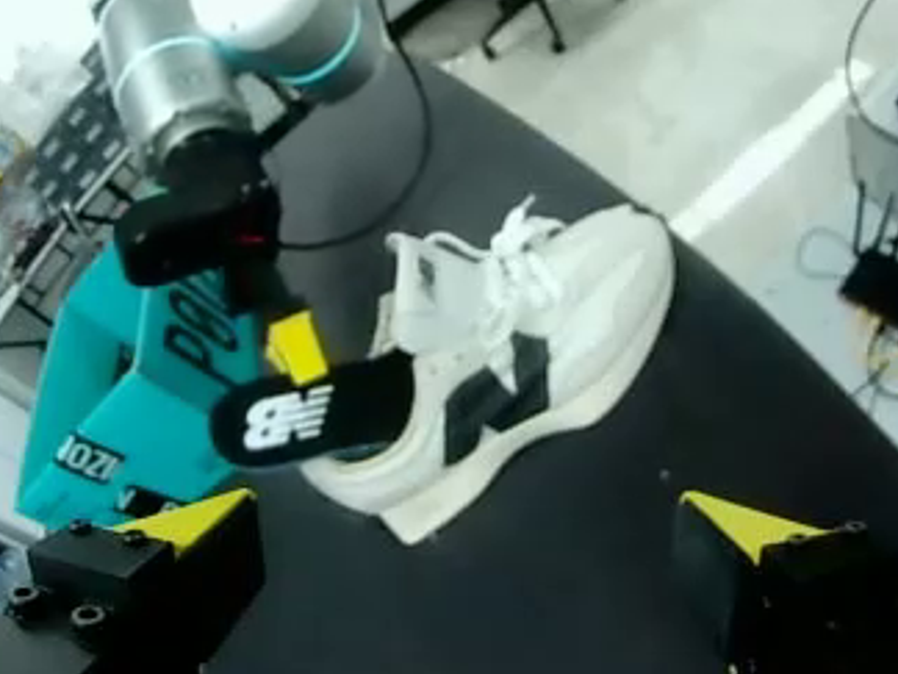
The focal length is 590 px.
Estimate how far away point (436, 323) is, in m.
0.324
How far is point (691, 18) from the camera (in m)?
1.884
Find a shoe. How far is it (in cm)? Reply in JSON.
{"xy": [527, 334], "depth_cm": 35.2}
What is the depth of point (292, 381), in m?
0.343
